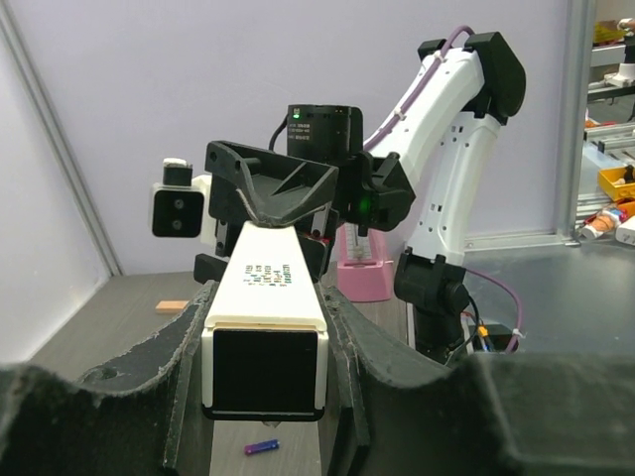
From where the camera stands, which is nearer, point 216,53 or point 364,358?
point 364,358

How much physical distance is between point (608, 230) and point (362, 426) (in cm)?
89.6

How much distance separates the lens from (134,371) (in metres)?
0.073

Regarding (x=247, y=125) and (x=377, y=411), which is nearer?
(x=377, y=411)

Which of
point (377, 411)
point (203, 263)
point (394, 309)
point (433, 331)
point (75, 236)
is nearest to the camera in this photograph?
point (377, 411)

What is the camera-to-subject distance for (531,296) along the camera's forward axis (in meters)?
0.715

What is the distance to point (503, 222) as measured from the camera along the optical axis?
87.3 cm

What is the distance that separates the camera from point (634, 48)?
0.780m

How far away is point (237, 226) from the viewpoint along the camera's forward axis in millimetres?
324

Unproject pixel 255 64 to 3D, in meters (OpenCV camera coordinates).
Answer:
(-0.118, -0.325, 0.798)

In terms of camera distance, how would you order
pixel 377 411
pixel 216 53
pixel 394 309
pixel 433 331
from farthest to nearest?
1. pixel 216 53
2. pixel 394 309
3. pixel 433 331
4. pixel 377 411

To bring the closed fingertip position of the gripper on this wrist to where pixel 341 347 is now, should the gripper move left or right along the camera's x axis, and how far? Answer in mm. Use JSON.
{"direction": "right", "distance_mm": 21}

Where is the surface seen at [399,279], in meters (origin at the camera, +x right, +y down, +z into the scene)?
(0.109, 0.055, 0.588)

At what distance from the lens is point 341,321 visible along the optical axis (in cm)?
10.6

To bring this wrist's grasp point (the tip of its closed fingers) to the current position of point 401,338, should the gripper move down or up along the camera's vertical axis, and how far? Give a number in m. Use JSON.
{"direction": "down", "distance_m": 0.137}

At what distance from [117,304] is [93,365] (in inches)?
7.78

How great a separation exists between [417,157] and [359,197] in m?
0.093

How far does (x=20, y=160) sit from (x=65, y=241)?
203 millimetres

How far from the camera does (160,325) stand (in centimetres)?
81.3

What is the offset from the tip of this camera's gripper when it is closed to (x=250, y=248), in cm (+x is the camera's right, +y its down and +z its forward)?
(-1.0, -1.5, 1.7)

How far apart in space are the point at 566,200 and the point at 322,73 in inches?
19.85

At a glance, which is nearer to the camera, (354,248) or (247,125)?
(354,248)

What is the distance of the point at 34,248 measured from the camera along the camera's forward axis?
85.1 cm

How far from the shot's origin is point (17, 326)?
796 millimetres

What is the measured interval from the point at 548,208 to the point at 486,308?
277mm

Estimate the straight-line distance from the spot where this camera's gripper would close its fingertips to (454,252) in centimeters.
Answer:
45.2

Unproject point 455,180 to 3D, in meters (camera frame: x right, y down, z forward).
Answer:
(0.172, -0.071, 0.553)
